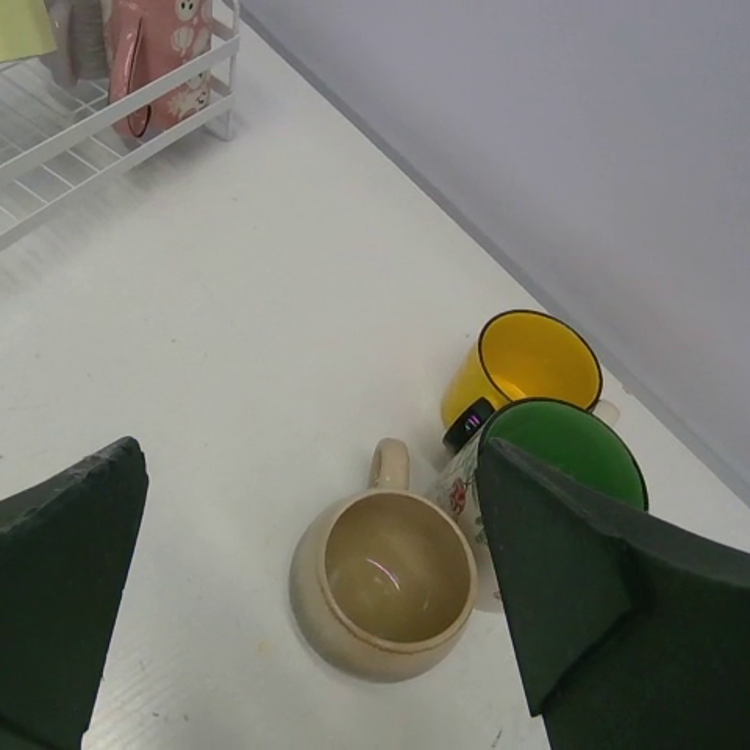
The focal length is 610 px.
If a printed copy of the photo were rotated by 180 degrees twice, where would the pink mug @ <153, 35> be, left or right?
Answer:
Left.
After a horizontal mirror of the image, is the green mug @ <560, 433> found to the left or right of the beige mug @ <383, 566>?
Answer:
Left.
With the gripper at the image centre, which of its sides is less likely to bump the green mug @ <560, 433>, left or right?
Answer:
Left.
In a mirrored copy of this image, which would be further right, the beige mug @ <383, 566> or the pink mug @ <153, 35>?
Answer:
The pink mug.
